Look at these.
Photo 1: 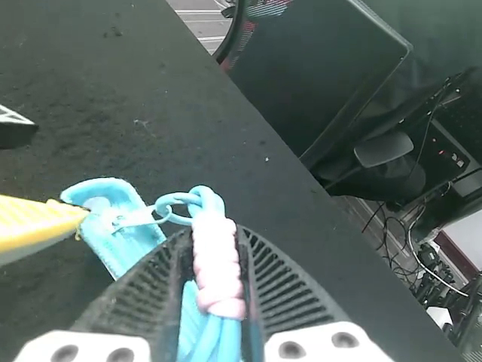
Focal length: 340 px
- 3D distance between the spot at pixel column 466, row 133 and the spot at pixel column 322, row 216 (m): 1.186
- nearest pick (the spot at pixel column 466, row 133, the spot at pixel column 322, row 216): spot at pixel column 322, row 216
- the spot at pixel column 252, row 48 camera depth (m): 0.757
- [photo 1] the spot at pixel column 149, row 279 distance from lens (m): 0.098
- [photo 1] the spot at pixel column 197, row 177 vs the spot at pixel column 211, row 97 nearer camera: spot at pixel column 197, row 177
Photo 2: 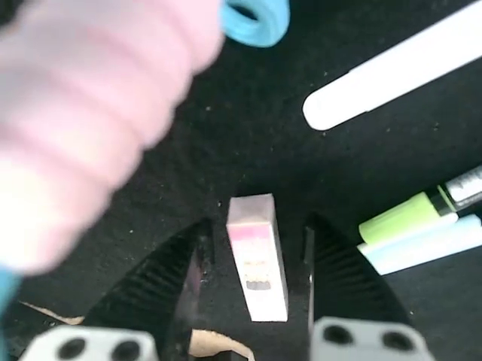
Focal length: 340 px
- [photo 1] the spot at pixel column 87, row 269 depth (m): 0.326
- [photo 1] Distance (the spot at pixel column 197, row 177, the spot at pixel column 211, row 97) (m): 0.148
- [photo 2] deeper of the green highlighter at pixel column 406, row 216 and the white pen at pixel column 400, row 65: green highlighter
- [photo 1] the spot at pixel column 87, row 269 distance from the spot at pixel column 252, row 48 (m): 0.597
